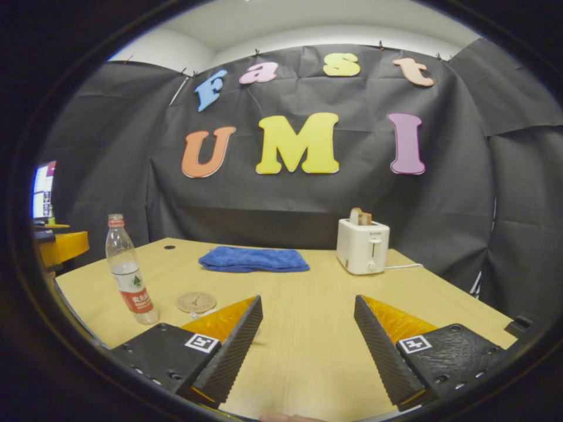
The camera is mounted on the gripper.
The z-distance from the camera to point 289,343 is 22.4 cm.
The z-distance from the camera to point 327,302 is 35.2 cm.
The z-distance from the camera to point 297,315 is 30.6 cm.
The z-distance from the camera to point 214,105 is 88.8 cm.
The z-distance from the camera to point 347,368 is 15.5 cm.
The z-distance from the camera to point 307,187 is 73.4 cm.
